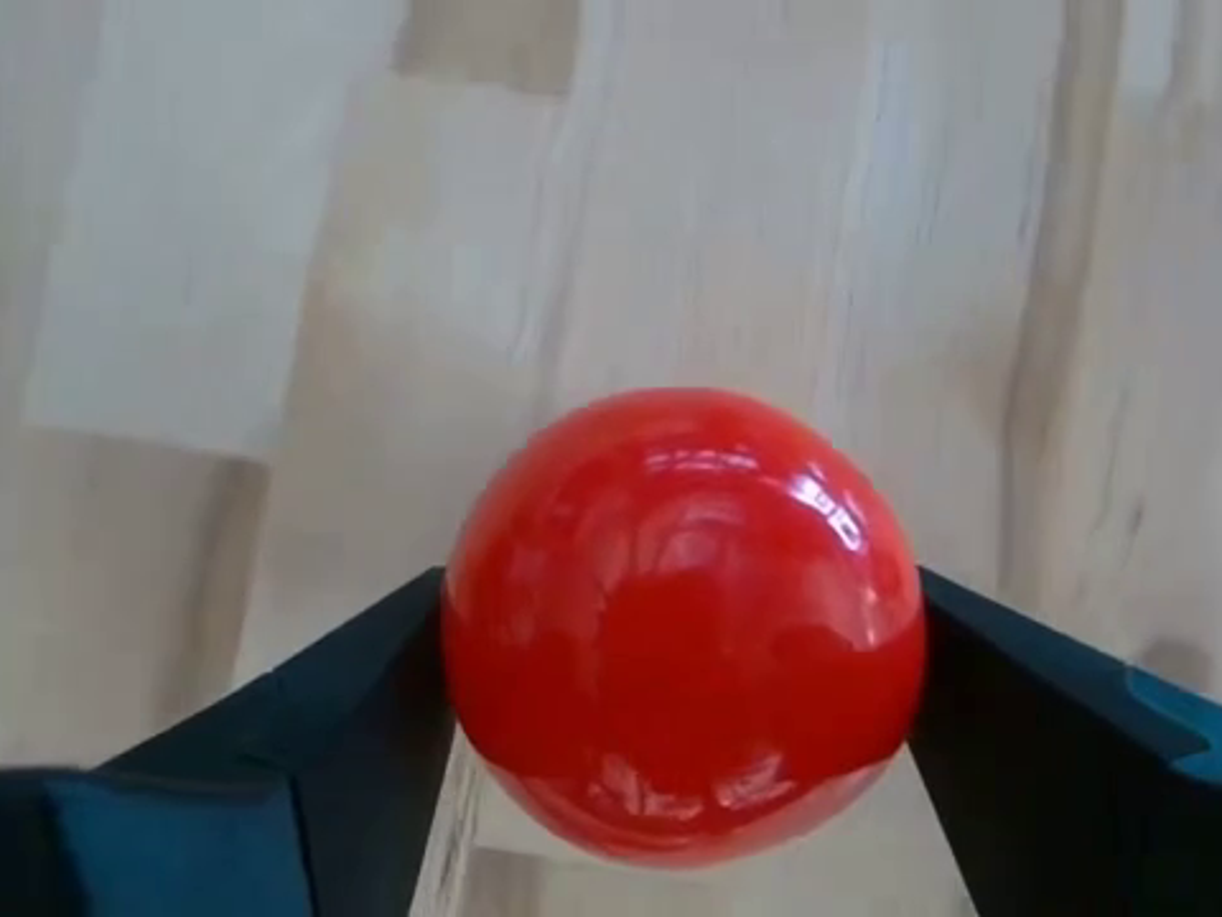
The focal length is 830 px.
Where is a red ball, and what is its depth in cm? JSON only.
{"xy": [681, 620], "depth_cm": 7.7}
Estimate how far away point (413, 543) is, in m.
0.14
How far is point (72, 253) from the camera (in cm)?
14.2
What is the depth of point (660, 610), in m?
0.08
